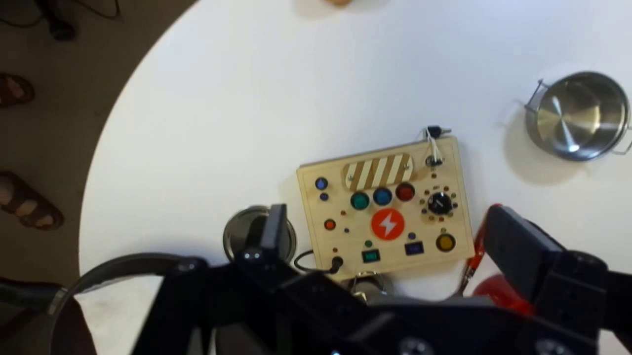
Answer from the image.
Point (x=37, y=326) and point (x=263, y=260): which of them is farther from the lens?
point (x=37, y=326)

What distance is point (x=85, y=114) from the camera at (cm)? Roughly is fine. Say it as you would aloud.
one hundred twenty-six centimetres

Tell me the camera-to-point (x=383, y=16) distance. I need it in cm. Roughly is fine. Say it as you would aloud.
forty-four centimetres

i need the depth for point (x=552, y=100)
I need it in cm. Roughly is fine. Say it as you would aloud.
forty-one centimetres

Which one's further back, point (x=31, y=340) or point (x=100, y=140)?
point (x=31, y=340)

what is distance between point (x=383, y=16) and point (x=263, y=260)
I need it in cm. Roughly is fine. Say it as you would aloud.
forty-one centimetres

